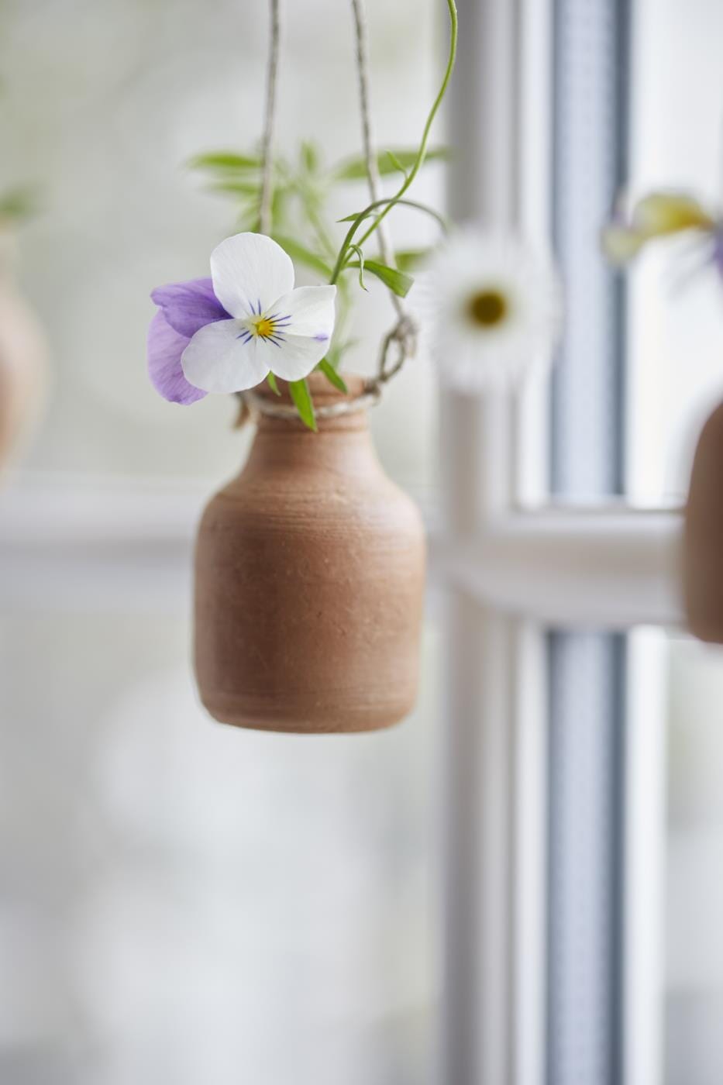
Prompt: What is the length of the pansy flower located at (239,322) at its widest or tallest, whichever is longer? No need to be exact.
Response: close to 4 centimetres

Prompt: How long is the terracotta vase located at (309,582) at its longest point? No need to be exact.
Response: It measures roughly 7 centimetres.

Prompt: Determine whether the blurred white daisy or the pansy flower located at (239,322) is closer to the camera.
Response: The pansy flower is the nearer one.

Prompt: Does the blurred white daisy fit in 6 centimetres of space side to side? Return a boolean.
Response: True

